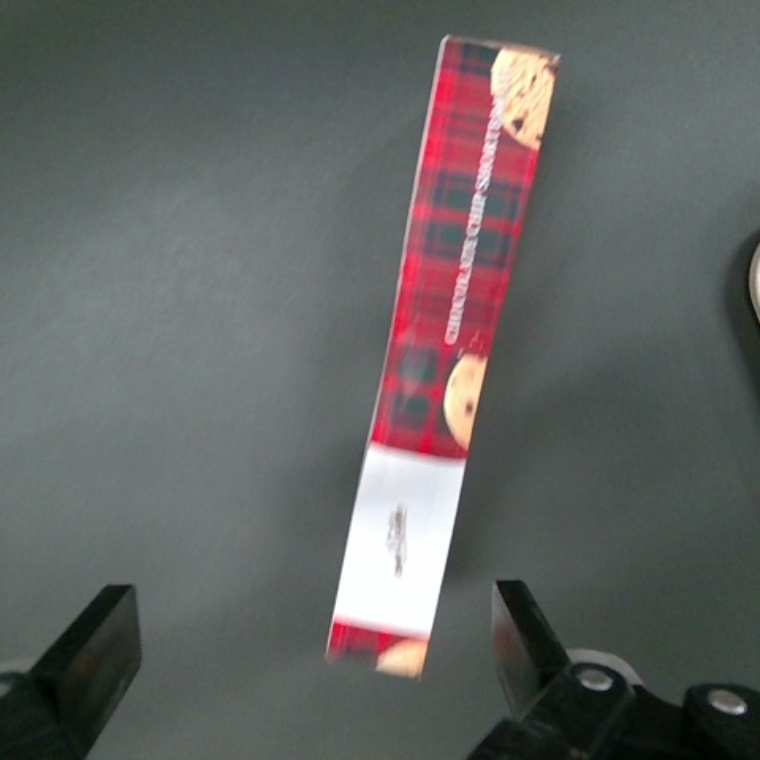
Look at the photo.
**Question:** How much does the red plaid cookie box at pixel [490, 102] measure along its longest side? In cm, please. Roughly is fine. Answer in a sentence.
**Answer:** The estimated length of the red plaid cookie box at pixel [490, 102] is 23 cm.

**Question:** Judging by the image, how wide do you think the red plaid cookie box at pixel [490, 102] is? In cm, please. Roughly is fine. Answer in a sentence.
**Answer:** The real width of the red plaid cookie box at pixel [490, 102] is roughly 3 cm.

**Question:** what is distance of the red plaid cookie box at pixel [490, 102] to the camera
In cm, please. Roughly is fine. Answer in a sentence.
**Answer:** The z-distance from the camera to the red plaid cookie box at pixel [490, 102] is 20 cm.

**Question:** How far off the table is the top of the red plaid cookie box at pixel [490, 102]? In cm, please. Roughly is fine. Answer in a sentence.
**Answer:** The top of the red plaid cookie box at pixel [490, 102] is 10 cm above the table.

